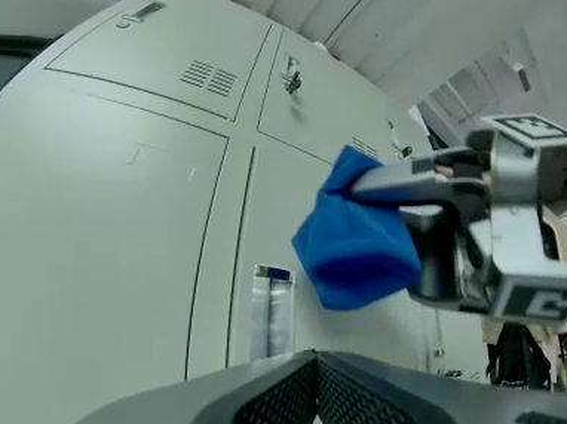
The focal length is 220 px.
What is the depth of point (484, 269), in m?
0.109
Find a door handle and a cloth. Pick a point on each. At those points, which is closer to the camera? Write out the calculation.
Door handle: at (269, 312), depth: about 19.4 cm
Cloth: at (352, 237), depth: about 13.8 cm
Depths: 13.8 < 19.4
Closer: cloth
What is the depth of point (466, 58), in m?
1.059
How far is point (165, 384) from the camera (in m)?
0.126
